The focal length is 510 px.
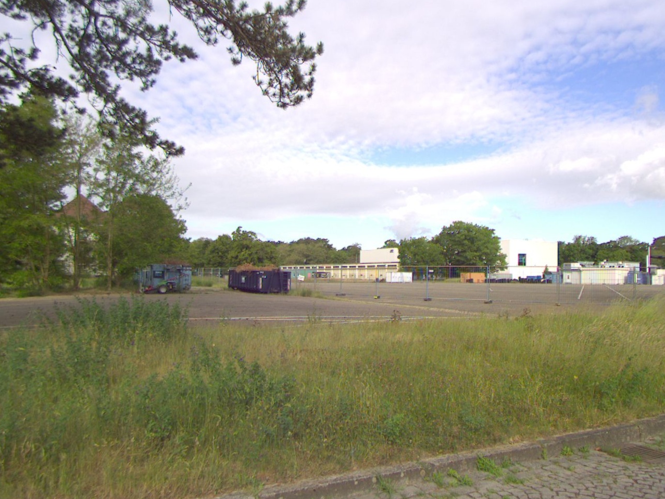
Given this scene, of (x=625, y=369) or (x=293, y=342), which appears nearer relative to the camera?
(x=625, y=369)

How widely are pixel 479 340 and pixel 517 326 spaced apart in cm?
185

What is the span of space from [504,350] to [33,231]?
26783 mm

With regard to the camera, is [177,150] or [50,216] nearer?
[177,150]

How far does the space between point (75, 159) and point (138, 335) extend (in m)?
25.2

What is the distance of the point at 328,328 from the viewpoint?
9.02 metres

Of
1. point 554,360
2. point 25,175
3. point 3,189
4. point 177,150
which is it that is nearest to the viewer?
point 554,360

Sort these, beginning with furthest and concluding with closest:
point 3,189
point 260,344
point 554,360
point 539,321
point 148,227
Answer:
1. point 148,227
2. point 3,189
3. point 539,321
4. point 260,344
5. point 554,360

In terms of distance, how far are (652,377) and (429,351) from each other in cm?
288

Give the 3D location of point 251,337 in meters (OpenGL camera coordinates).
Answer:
(-1.34, -1.39, -8.37)

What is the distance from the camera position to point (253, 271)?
3572 cm

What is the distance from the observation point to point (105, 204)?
2902 centimetres

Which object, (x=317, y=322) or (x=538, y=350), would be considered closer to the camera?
(x=538, y=350)

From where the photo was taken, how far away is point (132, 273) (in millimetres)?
32685

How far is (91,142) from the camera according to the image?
90.3ft

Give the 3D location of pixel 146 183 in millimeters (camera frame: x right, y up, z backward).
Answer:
(-10574, 3574, -29001)

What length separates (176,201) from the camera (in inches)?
1228

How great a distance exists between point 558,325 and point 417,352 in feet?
12.8

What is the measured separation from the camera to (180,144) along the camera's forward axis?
43.6ft

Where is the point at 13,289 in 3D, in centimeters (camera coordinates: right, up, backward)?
(-1567, -190, -2495)

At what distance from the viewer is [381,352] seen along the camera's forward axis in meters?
7.52

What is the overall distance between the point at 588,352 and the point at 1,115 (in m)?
13.2

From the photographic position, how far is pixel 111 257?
29384 millimetres
